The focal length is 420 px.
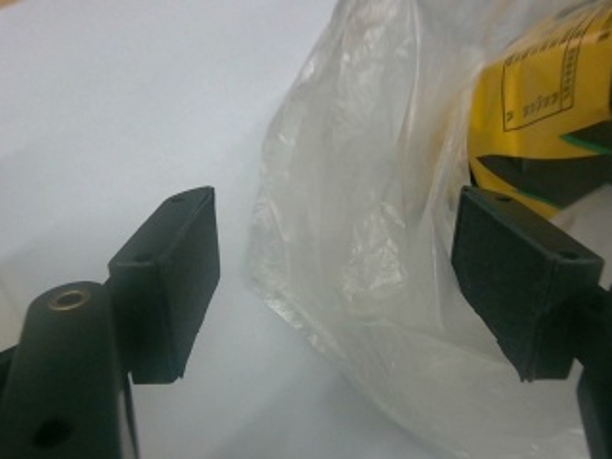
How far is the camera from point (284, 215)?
20.3 centimetres

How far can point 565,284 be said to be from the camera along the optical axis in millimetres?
73

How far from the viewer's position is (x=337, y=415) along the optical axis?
0.157m

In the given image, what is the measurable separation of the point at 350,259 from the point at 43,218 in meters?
0.150

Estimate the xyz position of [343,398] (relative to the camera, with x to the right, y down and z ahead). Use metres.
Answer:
(0.014, 0.066, 0.160)

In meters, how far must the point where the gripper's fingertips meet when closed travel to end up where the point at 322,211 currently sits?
0.095

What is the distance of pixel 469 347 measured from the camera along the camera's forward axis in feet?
0.549

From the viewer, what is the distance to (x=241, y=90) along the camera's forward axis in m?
0.253

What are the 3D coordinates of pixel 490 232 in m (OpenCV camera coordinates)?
(0.041, 0.001, 0.091)

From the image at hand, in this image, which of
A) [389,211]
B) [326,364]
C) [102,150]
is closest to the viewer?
[326,364]

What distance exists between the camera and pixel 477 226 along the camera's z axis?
95mm

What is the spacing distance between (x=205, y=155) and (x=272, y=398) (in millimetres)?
130

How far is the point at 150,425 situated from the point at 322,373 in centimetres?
6.7

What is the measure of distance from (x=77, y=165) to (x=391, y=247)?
0.554 ft

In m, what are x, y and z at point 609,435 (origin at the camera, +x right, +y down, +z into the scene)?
(0.045, 0.030, 0.061)

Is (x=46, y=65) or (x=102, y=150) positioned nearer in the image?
(x=102, y=150)

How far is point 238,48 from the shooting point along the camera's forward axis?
0.276 meters

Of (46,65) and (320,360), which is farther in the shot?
(46,65)

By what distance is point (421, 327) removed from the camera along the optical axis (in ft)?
0.567

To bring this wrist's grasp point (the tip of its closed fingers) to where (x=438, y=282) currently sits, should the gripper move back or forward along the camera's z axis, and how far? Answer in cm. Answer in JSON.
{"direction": "forward", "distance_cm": 7.0}

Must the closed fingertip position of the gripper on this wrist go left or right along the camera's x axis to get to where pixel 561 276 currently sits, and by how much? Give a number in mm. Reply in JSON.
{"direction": "right", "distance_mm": 40}

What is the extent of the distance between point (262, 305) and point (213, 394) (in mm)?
41

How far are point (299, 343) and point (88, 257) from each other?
0.105 metres

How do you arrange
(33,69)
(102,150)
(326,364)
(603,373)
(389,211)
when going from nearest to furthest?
(603,373), (326,364), (389,211), (102,150), (33,69)

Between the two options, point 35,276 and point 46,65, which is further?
point 46,65

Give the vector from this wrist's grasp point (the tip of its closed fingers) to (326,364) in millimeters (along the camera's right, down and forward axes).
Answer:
(2, 59, 60)

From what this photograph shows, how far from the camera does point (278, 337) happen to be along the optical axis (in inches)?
6.82
